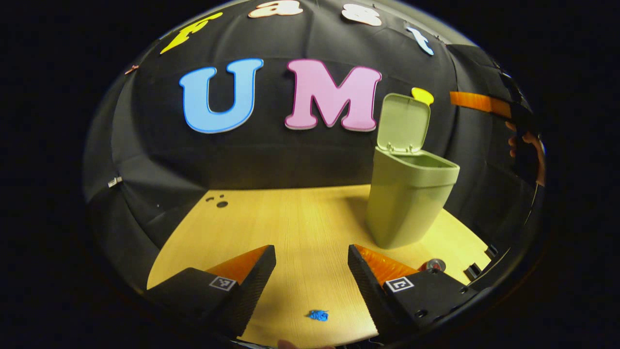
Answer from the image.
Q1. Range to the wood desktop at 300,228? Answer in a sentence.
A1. The estimated depth of the wood desktop at 300,228 from the camera is 45.3 cm.

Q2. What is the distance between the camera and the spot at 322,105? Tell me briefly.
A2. The spot at 322,105 sits 49.2 cm from the camera.

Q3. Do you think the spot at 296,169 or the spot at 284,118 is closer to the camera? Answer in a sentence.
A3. In the comparison between the spot at 296,169 and the spot at 284,118, the closer to the camera is the spot at 284,118.

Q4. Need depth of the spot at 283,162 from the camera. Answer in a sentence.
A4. The distance between the lens and the spot at 283,162 is 60.1 cm.

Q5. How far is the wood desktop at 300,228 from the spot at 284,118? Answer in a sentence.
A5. The real-world distance between the wood desktop at 300,228 and the spot at 284,118 is approximately 41.4 cm.

